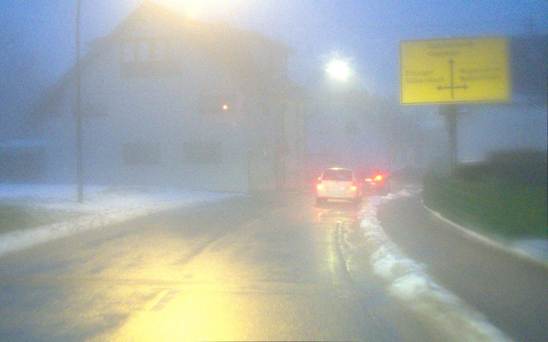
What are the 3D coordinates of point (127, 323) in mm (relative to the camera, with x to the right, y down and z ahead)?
(-1315, 1414, 8908)

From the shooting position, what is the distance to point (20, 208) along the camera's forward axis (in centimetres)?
2269

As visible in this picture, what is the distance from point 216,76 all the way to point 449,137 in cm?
2730

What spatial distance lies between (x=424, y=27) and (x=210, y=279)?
14450 mm

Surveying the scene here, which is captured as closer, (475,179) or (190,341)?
(190,341)

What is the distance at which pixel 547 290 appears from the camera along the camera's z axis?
1071 centimetres

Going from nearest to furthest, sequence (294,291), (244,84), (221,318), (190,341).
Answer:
(190,341) → (221,318) → (294,291) → (244,84)

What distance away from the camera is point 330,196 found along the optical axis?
36286mm

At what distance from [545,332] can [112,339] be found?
12.1 feet

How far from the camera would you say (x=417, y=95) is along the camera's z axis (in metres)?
25.2

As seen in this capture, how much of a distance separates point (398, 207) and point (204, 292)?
48.5ft

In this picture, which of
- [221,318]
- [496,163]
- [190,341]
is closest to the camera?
[190,341]

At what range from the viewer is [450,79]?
985 inches

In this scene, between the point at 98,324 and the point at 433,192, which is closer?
the point at 98,324

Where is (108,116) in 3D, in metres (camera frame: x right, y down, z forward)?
(-8.78, -2.72, 52.53)

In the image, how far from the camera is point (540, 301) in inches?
390

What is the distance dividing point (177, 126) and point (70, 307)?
4193cm

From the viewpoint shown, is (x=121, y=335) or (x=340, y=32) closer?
(x=121, y=335)

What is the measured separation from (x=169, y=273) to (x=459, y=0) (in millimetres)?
14597

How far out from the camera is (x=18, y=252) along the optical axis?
51.6 ft

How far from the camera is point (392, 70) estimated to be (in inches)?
997

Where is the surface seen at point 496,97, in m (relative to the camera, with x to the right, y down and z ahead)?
(5.67, -1.76, 24.73)

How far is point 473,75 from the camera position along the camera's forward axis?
24.9 m
